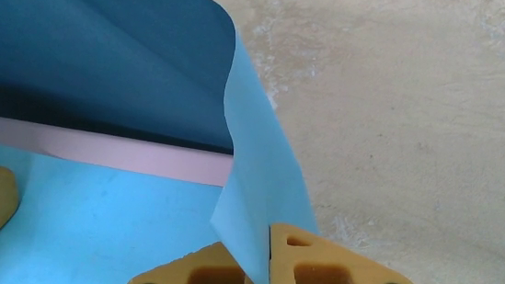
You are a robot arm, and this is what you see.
[request] My fingers need to get to the pink strip. Left or right, up or down, forward or back, by how much each (cm)? Tell me briefly.
[reply] 5.1 centimeters left, 0.5 centimeters up and 3.4 centimeters forward from the fingertips.
